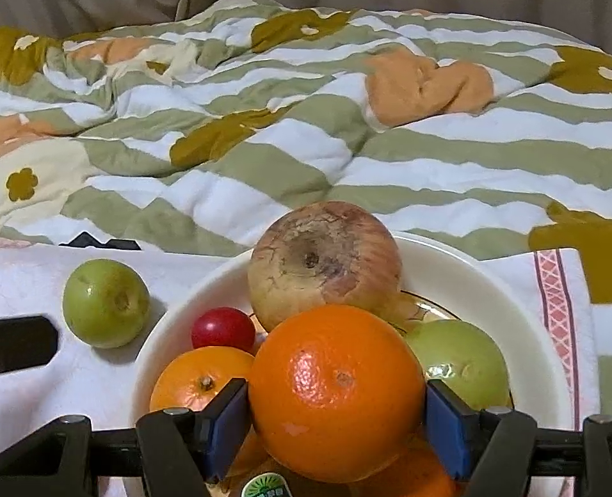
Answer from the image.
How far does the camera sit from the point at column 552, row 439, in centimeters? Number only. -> 8.2
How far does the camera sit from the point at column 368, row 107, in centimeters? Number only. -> 70.7
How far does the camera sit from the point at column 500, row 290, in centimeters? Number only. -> 21.8
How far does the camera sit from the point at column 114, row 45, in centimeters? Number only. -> 102.1
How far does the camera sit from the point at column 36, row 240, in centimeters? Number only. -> 64.8
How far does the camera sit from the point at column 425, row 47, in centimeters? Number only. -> 88.2
